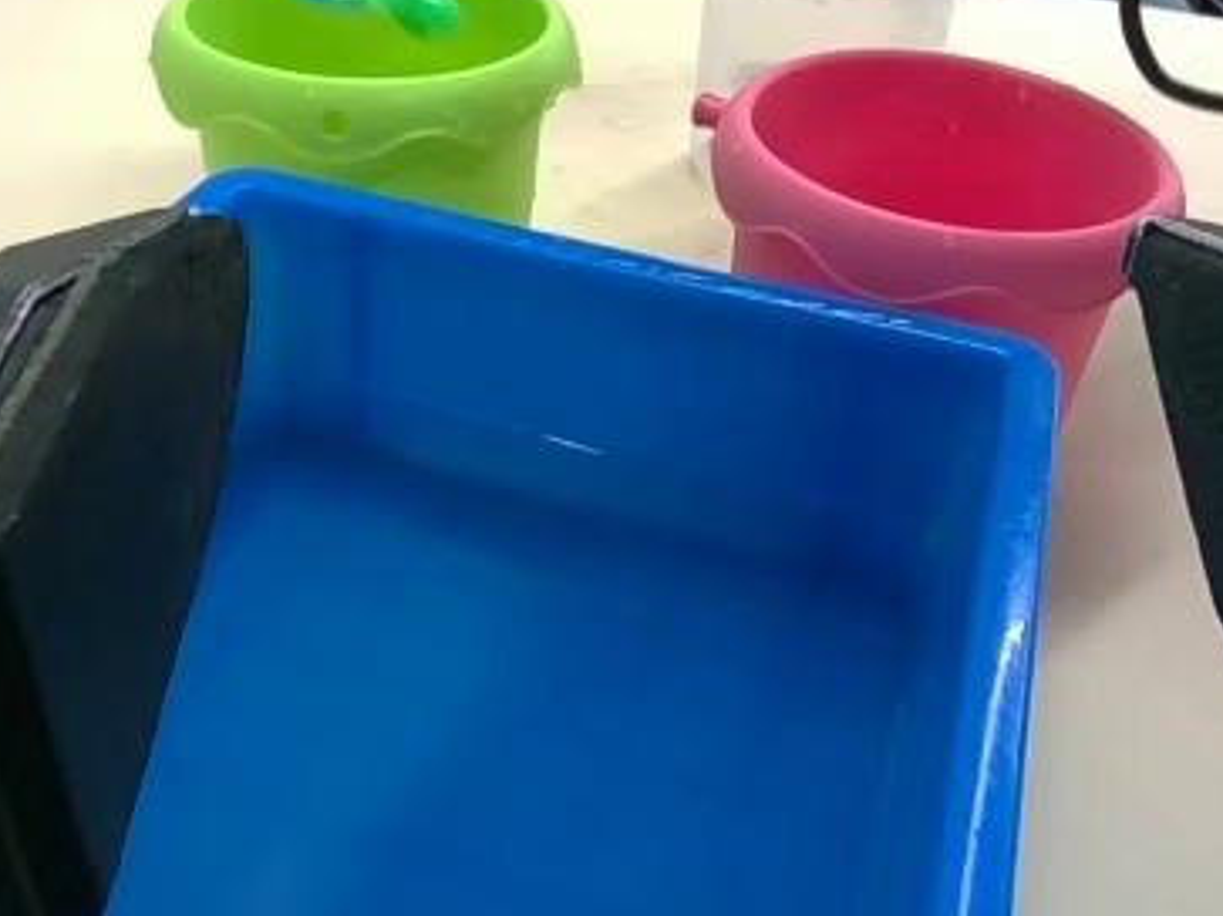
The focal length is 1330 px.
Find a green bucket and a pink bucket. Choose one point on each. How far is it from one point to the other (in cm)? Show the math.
Green bucket: pixel (288, 82), depth ≈ 31.6 cm
Pink bucket: pixel (938, 183), depth ≈ 35.6 cm
Offset in the image plane ≈ 16.6 cm
Depth offset = 35.6 - 31.6 = 4.0 cm
Distance = √(offset in the image plane² + depth offset²) = √(16.6² + 4.0²) = 17.1 cm
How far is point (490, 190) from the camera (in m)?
0.340
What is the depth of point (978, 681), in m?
0.192
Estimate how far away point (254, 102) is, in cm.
31.8
